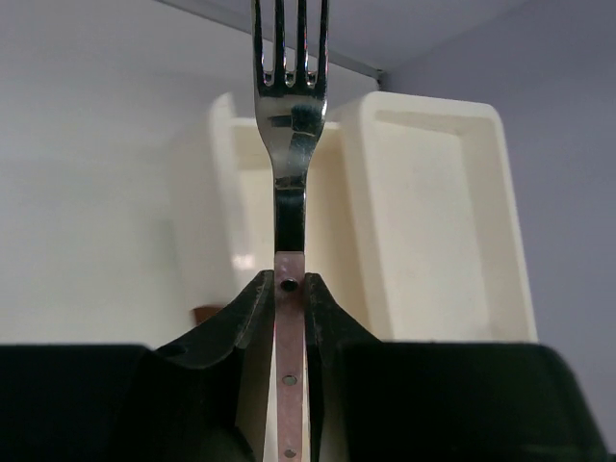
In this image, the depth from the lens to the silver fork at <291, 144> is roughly 12.3 cm.
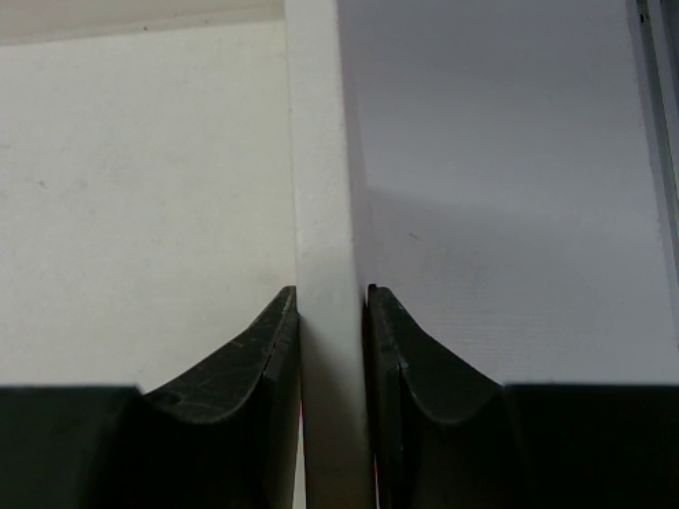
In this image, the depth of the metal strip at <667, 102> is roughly 43.2 cm.
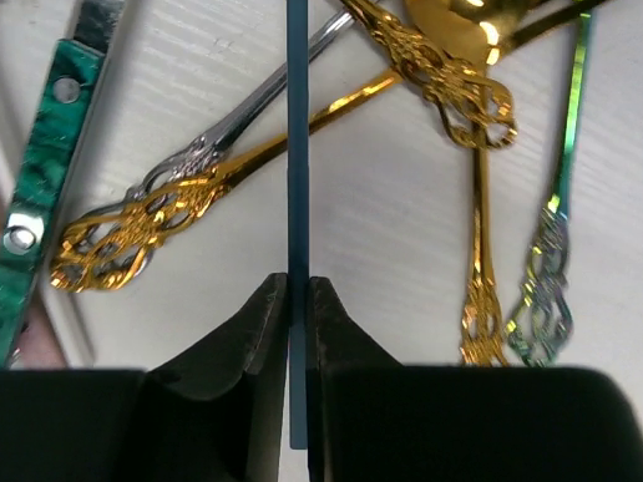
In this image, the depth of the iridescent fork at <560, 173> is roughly 15.9 cm.
